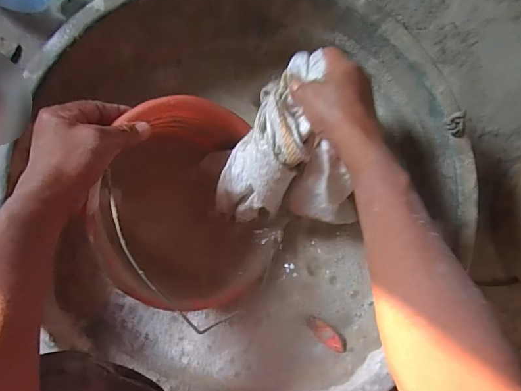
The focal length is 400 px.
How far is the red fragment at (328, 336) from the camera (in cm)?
53.5
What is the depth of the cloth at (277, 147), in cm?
45.9
